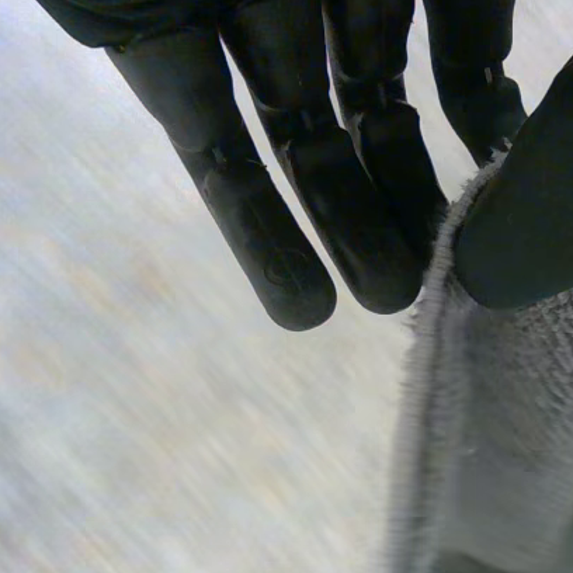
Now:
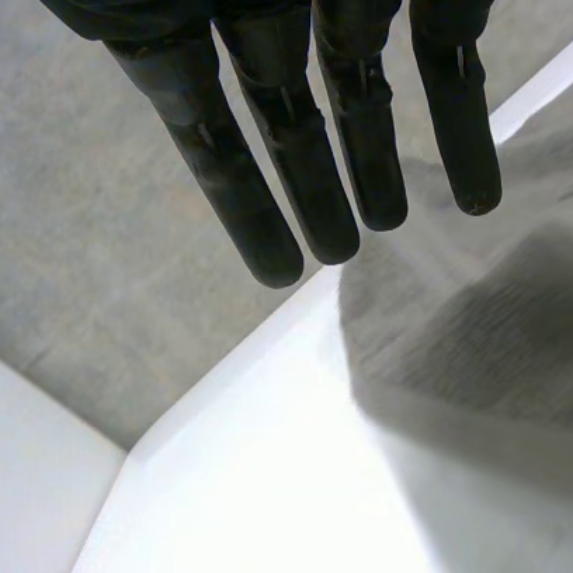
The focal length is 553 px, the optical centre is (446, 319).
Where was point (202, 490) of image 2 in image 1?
out of view
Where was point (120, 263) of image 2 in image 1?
[193, 561]
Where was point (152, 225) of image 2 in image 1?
[229, 518]
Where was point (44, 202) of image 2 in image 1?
[127, 503]
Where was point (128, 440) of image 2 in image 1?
out of view
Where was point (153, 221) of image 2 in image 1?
[231, 514]
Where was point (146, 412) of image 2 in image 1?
out of view
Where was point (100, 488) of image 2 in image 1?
out of view
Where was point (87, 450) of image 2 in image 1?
out of view
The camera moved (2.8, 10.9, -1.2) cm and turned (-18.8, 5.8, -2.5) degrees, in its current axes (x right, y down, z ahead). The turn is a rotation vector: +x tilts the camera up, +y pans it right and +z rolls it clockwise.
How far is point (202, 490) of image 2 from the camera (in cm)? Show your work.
Match in image 1: out of view, so can't triangulate
Depth by eye ≈ 37.3 cm
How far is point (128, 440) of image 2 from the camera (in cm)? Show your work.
Match in image 1: out of view, so can't triangulate
Depth by eye ≈ 64.2 cm
